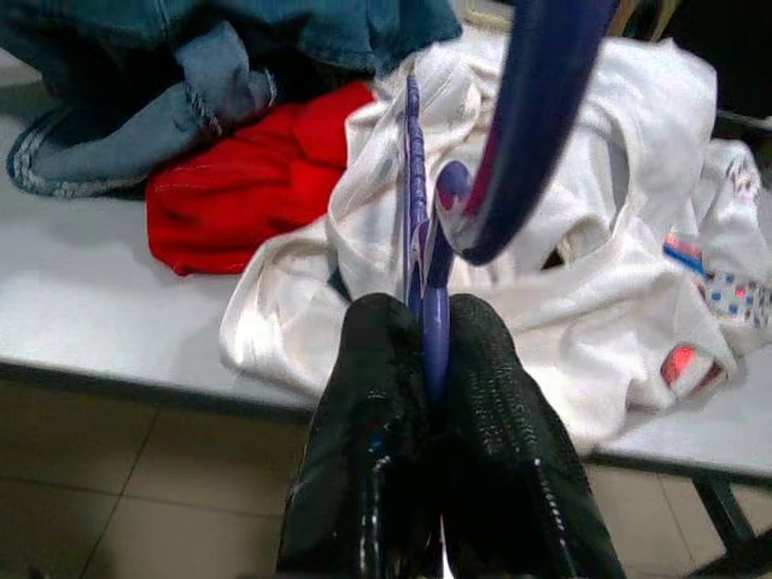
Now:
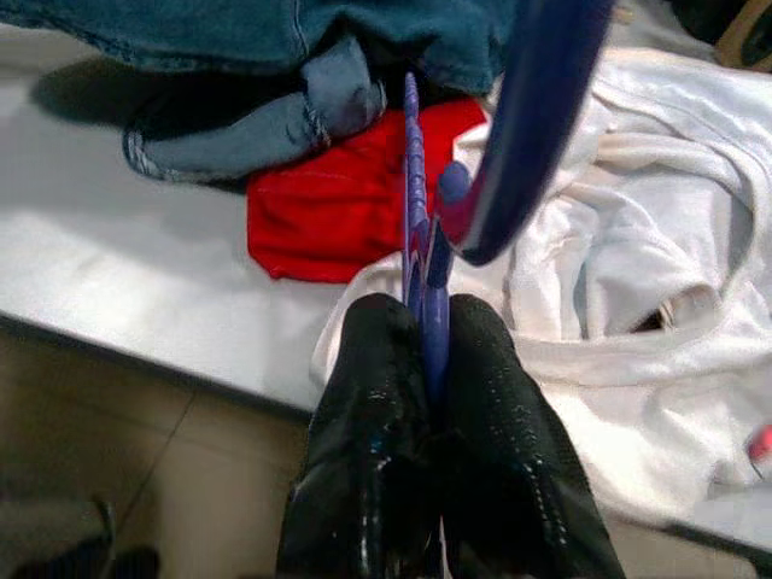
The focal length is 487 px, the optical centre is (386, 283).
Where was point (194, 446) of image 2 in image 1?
[147, 499]
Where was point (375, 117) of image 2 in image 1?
[266, 105]
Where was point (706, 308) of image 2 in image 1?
[599, 241]
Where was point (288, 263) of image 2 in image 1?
[193, 257]
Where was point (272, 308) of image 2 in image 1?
[182, 303]
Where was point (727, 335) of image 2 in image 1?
[622, 264]
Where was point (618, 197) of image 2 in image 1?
hidden
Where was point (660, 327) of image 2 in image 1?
[562, 263]
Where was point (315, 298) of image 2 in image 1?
[223, 287]
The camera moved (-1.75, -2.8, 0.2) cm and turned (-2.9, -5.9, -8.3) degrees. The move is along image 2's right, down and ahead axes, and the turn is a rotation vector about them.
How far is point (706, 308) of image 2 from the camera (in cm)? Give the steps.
Same point in image 1: (599, 241)
Lens distortion: small
With the camera's turn undone = (599, 241) rotated by (2.9, 5.9, 8.3) degrees = (669, 250)
Shift in y = 250 - 308 = -58 px
Pixels from centre = 250 - 283 = -33 px
Depth = (focal length * move down - pixels from centre * move ahead) / shift = (487 * (-2.8) - (-33) * 0.2) / (-58) = (-1363.6 - (-6.6)) / (-58) = -1357 / (-58) = 23.4 cm
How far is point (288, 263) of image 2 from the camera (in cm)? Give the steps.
Same point in image 1: (193, 257)
Lens distortion: small
With the camera's turn undone = (193, 257) rotated by (2.9, 5.9, 8.3) degrees = (255, 210)
Shift in y = 210 - 263 = -53 px
Pixels from centre = 210 - 283 = -73 px
Depth = (focal length * move down - pixels from centre * move ahead) / shift = (487 * (-2.8) - (-73) * 0.2) / (-53) = (-1363.6 - (-14.6)) / (-53) = -1349 / (-53) = 25.5 cm
